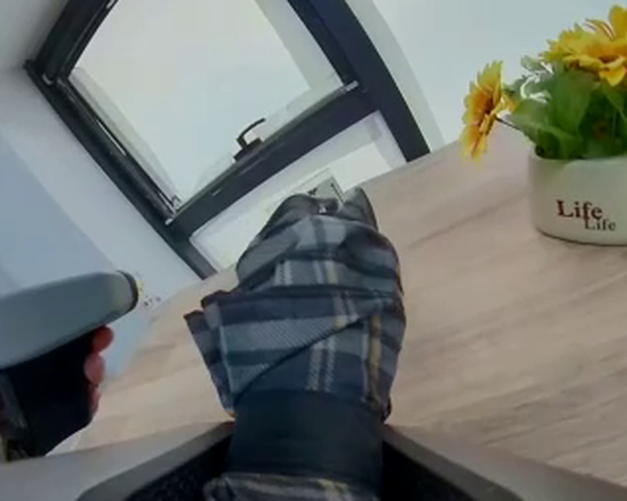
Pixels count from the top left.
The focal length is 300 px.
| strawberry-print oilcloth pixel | Can't see any strawberry-print oilcloth |
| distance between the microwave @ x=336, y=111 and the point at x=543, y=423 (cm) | Not visible |
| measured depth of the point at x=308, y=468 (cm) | 7.0 |
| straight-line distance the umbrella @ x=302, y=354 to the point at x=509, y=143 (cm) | 50.4 |
